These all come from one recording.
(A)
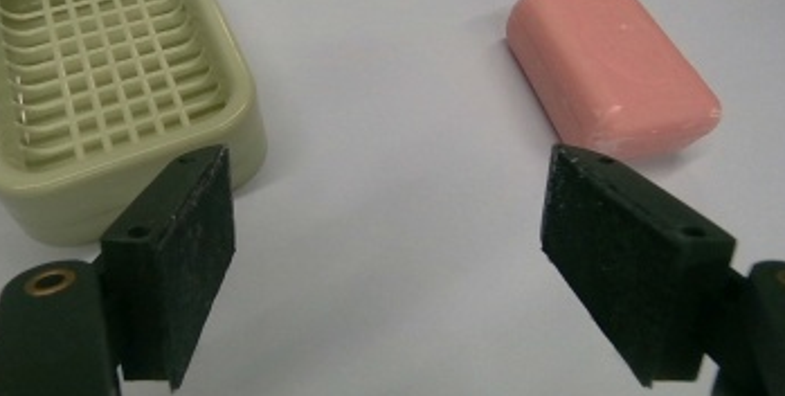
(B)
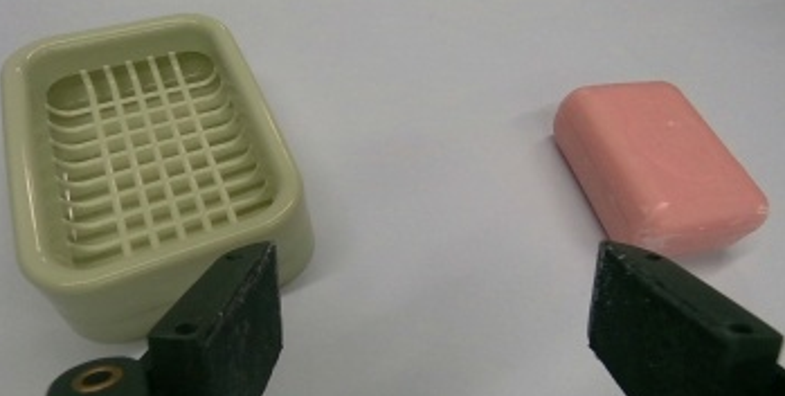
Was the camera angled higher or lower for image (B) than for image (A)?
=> higher
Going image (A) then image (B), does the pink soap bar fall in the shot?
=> yes
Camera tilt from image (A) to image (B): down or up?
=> up
